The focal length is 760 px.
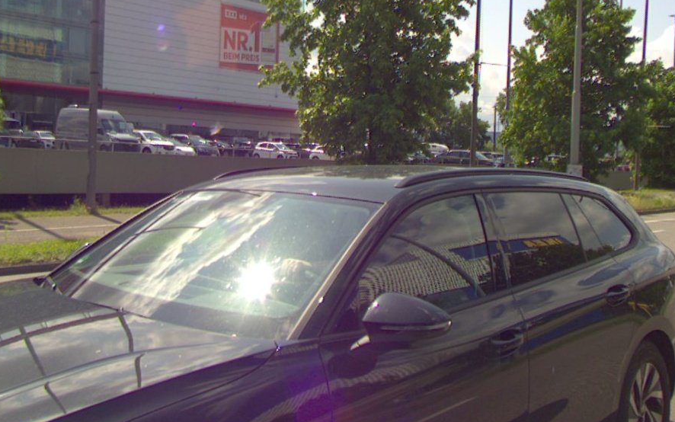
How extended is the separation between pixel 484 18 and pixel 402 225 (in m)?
26.7

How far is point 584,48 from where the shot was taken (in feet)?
112

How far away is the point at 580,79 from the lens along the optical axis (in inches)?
1345

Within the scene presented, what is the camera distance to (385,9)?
23731 millimetres

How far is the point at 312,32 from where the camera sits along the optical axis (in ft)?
82.5

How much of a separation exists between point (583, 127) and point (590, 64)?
105 inches

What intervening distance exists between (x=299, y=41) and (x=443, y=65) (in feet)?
15.7

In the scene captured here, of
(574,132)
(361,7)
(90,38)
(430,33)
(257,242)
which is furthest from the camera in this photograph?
(574,132)

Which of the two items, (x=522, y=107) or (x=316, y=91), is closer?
(x=316, y=91)

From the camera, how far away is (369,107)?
23583 mm

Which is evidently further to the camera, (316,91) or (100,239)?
(316,91)

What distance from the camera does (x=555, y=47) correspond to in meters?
36.6

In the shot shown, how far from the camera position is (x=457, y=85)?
2462 centimetres

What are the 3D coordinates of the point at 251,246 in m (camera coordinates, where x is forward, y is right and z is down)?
(4.06, -0.47, 0.18)

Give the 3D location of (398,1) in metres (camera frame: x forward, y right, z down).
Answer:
(25.06, 1.94, -6.56)

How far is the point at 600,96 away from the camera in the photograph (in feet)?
120

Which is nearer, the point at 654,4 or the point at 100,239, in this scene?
the point at 100,239

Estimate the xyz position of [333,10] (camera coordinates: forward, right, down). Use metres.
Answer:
(24.32, -0.17, -6.19)

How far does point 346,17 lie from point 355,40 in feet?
5.11

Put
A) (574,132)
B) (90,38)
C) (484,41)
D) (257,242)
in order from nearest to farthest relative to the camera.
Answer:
(257,242) < (90,38) < (484,41) < (574,132)

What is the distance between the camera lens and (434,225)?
325 cm

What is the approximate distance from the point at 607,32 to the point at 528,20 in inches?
167

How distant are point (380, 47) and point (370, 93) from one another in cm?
143
